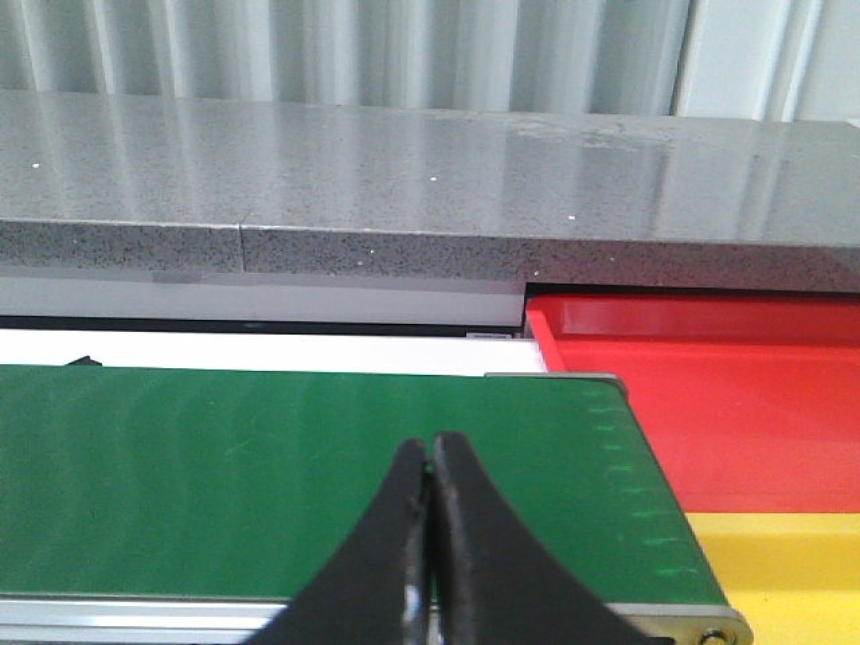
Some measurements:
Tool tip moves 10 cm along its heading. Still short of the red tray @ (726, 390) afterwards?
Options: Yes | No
Yes
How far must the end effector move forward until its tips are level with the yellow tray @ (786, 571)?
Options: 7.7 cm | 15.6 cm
15.6 cm
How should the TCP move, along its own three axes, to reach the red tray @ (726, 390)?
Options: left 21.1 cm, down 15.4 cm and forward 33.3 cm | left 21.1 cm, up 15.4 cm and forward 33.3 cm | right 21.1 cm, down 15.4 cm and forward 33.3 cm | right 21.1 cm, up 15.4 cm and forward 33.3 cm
right 21.1 cm, down 15.4 cm and forward 33.3 cm
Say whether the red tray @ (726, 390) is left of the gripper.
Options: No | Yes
No
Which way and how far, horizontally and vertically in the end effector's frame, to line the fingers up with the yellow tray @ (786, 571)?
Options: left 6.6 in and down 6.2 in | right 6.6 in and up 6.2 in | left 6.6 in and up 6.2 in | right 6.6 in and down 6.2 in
right 6.6 in and down 6.2 in
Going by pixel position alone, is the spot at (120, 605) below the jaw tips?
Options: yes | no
yes
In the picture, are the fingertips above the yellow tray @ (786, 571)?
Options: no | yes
yes
